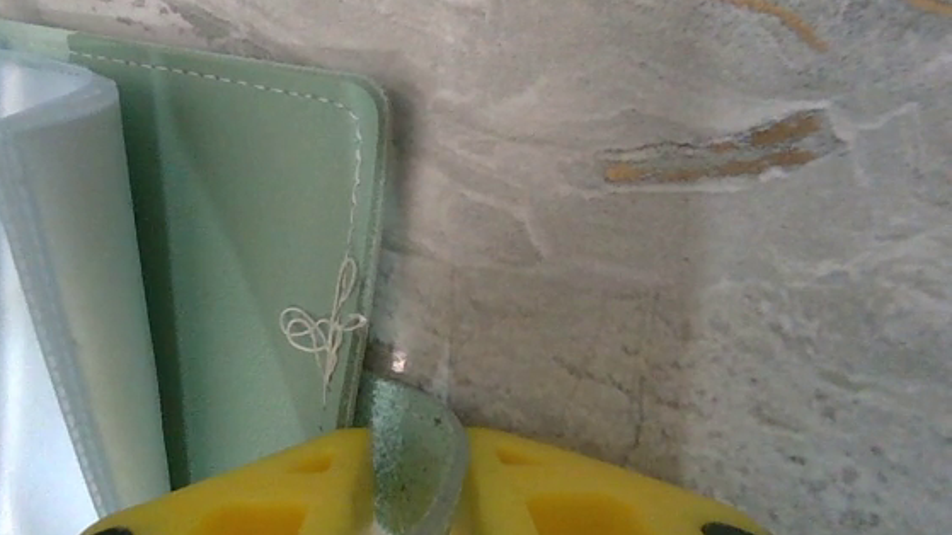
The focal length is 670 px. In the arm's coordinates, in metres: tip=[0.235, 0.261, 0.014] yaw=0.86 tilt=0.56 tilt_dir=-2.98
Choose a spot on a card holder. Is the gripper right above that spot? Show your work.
Card holder: at (246, 256)
Spot straight below the gripper: (417, 456)
Error right in the picture ≈ -0.025 m
Error up in the picture ≈ 0.029 m
Picture right, in the arm's axes = (cos(yaw), sin(yaw)) = (cos(0.86), sin(0.86)) = (0.652, 0.758)
Picture up, in the arm's axes = (-sin(yaw), cos(yaw)) = (-0.758, 0.652)
Move = error right * picture right + error up * picture up = -0.025 * (0.652, 0.758) + 0.029 * (-0.758, 0.652) = (-0.038, 0.000) m
Target = tip + move = (0.235, 0.261) + (-0.038, 0.000) = (0.197, 0.261) m
Distance to move = sqrt((-0.038)^2 + 0.000^2) = 0.038 m
Lined up (within 0.02 m)? 0.038 >= 0.02, so no
